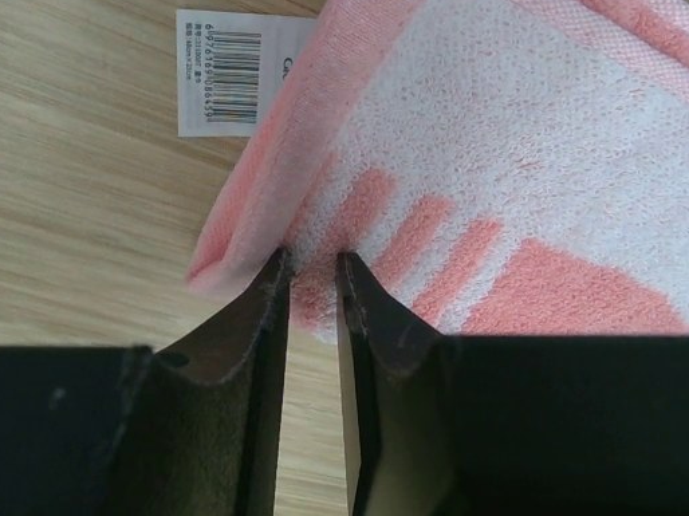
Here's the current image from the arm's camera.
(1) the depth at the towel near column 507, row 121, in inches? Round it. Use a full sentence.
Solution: The depth at the towel near column 507, row 121 is 5 inches.
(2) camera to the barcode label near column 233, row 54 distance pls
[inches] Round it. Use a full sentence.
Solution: The depth at the barcode label near column 233, row 54 is 5 inches.
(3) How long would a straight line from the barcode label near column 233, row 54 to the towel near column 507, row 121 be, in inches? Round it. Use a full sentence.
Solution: Going straight from the barcode label near column 233, row 54 to the towel near column 507, row 121 covers 3 inches.
